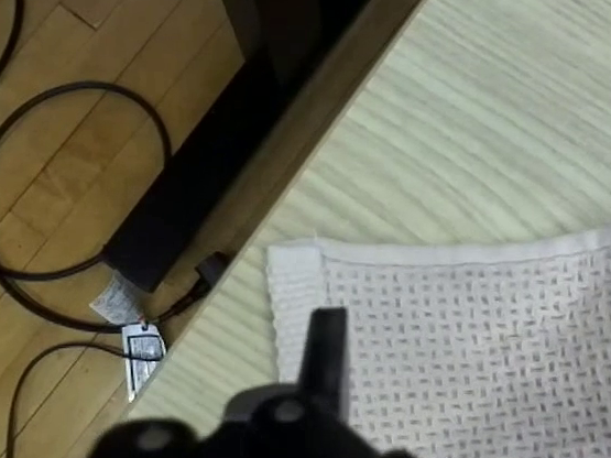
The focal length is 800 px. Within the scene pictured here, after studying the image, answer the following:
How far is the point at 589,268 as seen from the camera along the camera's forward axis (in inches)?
9.26

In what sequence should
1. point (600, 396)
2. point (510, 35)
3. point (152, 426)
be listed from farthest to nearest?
point (510, 35), point (600, 396), point (152, 426)

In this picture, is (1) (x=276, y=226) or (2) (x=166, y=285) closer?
(1) (x=276, y=226)

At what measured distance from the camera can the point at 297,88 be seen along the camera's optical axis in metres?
0.958

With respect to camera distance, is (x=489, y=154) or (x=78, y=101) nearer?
(x=489, y=154)

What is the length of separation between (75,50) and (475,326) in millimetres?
883

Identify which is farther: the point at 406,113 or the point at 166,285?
the point at 166,285

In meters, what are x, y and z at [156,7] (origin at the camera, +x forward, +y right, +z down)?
(1.020, -0.180, -0.272)

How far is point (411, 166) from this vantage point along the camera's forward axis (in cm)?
24.3

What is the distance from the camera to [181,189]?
3.097 feet

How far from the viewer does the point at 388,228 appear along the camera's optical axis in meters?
0.240

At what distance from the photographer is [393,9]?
0.998 m

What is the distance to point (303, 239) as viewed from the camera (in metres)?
0.240

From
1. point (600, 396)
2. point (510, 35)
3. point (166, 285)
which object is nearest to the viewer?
point (600, 396)

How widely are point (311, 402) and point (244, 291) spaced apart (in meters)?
0.121

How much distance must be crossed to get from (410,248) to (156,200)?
727 millimetres

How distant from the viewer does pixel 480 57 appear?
247 mm

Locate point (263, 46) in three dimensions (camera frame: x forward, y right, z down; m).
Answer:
(0.781, -0.039, -0.174)

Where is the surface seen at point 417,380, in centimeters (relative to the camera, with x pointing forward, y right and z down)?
(23.2, 3.3, 4.4)

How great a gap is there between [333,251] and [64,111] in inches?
32.88

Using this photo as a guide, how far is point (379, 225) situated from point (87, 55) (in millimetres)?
851

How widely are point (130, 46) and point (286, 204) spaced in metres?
0.827

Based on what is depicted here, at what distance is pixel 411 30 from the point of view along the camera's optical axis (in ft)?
0.820
